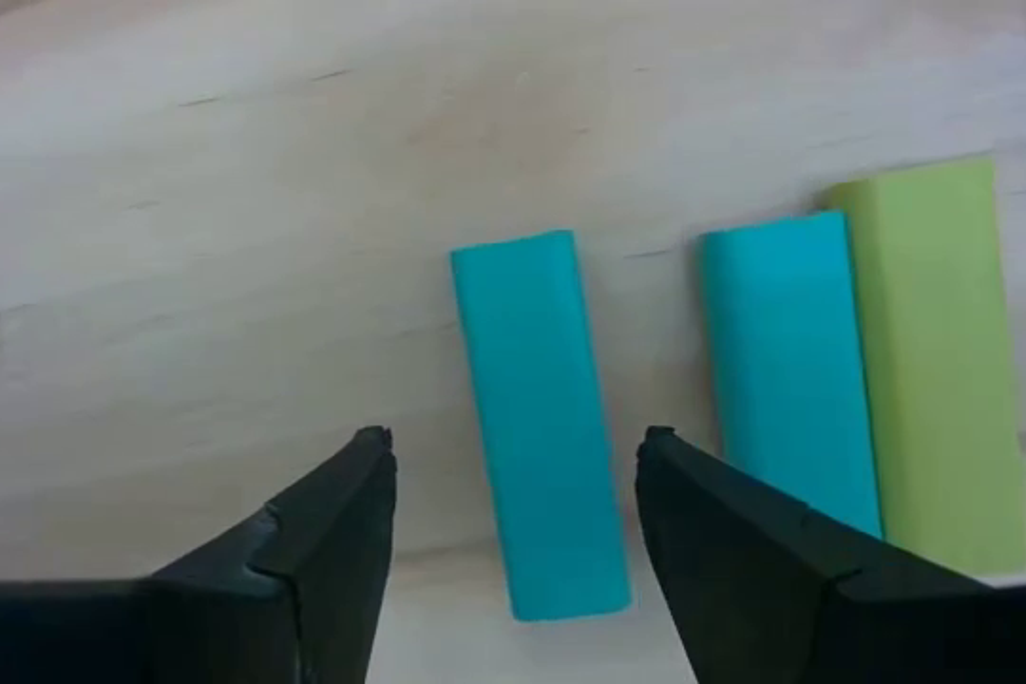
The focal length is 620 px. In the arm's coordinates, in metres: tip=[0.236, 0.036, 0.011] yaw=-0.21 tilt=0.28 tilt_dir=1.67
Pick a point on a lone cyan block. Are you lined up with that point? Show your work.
Lone cyan block: at (540, 426)
Going straight down, the gripper lands at: (518, 439)
Gap right in the image ≈ 0.004 m
Gap up in the image ≈ 0.003 m
Image right, in the arm's axes = (cos(yaw), sin(yaw)) = (cos(-0.21), sin(-0.21)) = (0.978, -0.208)
Image up, in the arm's axes = (-sin(yaw), cos(yaw)) = (0.208, 0.978)
Move = gap right * image right + gap up * image up = 0.004 * (0.978, -0.208) + 0.003 * (0.208, 0.978) = (0.005, 0.002) m
Target = tip + move = (0.236, 0.036) + (0.005, 0.002) = (0.241, 0.038) m
Length of the move = sqrt(0.005^2 + 0.002^2) = 0.005 m
Lined up (within 0.02 m)? 0.005 < 0.02, so yes
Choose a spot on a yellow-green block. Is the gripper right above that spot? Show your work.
Yellow-green block: at (931, 361)
Going straight down, the gripper lands at: (518, 439)
Gap right in the image ≈ 0.075 m
Gap up in the image ≈ 0.016 m
Image right, in the arm's axes = (cos(yaw), sin(yaw)) = (cos(-0.21), sin(-0.21)) = (0.978, -0.208)
Image up, in the arm's axes = (-sin(yaw), cos(yaw)) = (0.208, 0.978)
Move = gap right * image right + gap up * image up = 0.075 * (0.978, -0.208) + 0.016 * (0.208, 0.978) = (0.077, 0.000) m
Target = tip + move = (0.236, 0.036) + (0.077, 0.000) = (0.313, 0.036) m
Length of the move = sqrt(0.077^2 + 0.000^2) = 0.077 m
Lined up (within 0.02 m)? 0.077 >= 0.02, so no
